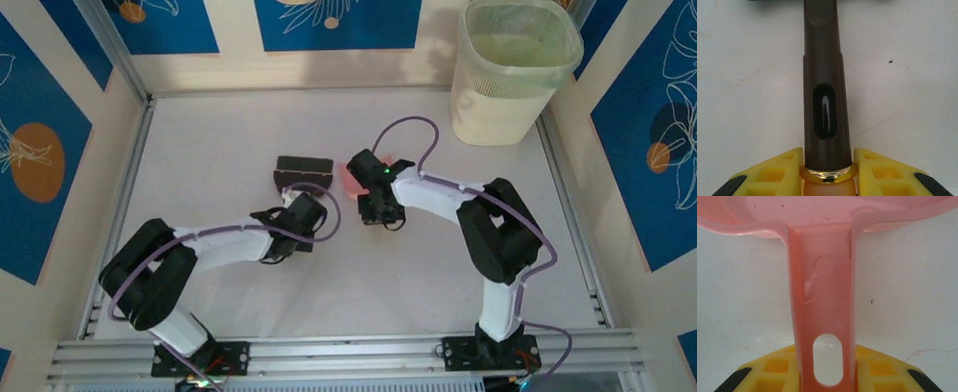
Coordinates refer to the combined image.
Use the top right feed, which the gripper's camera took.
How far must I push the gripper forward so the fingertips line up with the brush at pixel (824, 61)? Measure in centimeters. 2.7 cm
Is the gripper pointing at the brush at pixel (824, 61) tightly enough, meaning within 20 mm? nope
